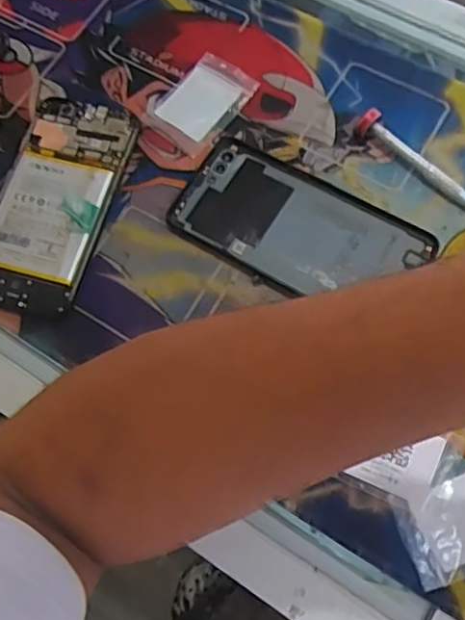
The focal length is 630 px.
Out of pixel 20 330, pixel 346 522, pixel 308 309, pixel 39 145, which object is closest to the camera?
pixel 308 309

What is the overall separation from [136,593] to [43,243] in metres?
1.015

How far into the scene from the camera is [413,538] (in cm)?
32.6

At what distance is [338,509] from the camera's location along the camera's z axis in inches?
13.19

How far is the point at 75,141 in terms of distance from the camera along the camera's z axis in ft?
1.339

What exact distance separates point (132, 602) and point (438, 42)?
111.3cm

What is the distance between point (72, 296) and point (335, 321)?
22.3cm

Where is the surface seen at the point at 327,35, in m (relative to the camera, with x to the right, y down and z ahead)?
(0.066, -0.192, 0.446)

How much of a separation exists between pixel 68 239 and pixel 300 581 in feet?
0.778

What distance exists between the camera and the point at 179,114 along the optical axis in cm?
42.3

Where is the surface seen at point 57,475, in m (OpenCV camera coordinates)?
(-0.066, 0.062, 0.229)

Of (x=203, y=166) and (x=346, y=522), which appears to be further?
(x=203, y=166)

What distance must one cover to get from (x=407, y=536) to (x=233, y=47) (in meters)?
0.333

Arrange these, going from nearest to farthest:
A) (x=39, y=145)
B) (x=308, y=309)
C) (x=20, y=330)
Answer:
(x=308, y=309) < (x=20, y=330) < (x=39, y=145)

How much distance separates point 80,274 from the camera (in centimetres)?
37.8

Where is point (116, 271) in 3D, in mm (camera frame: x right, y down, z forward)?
(-71, -23, 382)

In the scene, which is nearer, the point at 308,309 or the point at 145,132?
the point at 308,309

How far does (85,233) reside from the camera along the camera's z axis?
38.2 cm

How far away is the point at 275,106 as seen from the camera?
0.422 meters

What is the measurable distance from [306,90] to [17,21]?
0.215m

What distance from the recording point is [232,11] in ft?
1.483

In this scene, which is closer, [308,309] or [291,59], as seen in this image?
[308,309]

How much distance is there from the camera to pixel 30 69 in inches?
17.09
